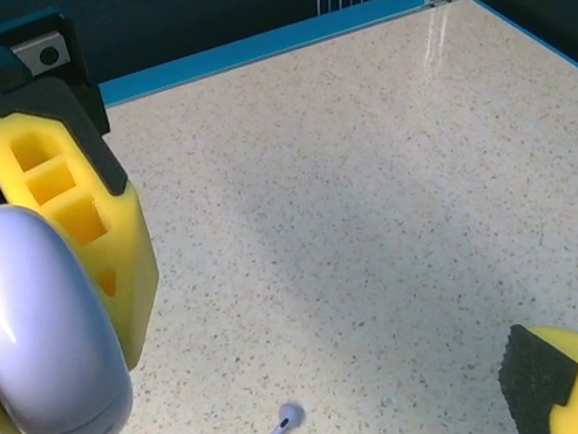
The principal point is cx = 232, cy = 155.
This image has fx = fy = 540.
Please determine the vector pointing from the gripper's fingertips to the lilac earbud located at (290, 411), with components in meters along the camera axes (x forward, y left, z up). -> (0.295, -0.040, -0.151)
